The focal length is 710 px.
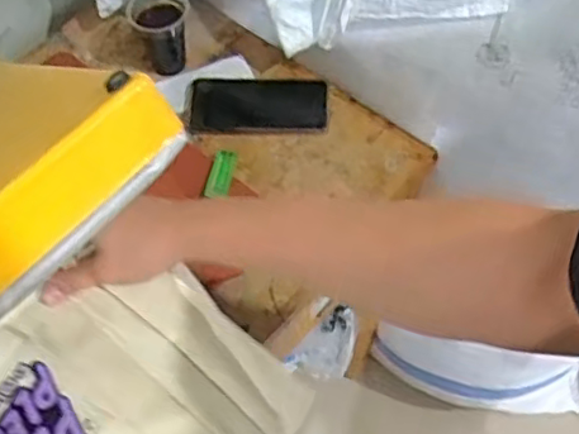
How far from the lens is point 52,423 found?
471 millimetres

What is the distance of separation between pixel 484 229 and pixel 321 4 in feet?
1.489

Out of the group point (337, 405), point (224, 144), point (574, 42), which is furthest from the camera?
point (337, 405)

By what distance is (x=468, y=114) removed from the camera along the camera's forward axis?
78.2cm

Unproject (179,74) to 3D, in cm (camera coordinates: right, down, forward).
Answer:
(-13.8, -17.8, 87.7)

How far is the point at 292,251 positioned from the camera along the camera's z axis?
459 mm

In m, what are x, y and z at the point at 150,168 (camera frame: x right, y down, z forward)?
(-0.067, -0.023, 0.335)

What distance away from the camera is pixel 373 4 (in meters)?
0.784

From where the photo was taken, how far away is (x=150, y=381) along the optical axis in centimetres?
48.2

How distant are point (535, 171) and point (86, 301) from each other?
50.2 cm

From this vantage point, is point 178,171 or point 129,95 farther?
point 178,171

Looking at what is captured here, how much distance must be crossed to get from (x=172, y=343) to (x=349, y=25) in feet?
1.480

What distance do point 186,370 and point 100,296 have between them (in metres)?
0.088

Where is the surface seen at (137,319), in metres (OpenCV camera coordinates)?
(-0.112, 0.075, 0.508)

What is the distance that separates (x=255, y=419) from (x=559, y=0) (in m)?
0.563

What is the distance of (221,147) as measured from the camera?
823mm

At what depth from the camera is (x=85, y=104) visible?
812mm

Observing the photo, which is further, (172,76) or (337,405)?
(337,405)

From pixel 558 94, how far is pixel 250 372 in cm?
43.7

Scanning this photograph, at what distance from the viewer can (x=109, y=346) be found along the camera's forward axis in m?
0.497

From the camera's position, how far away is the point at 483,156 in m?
0.790

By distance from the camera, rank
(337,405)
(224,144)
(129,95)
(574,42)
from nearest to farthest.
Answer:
1. (129,95)
2. (574,42)
3. (224,144)
4. (337,405)
